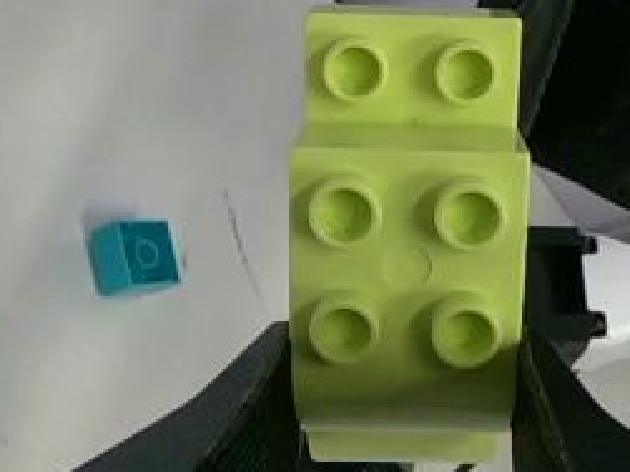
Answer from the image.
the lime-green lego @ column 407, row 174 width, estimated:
3 cm
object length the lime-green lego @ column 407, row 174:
6 cm
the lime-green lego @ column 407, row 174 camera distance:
13 cm
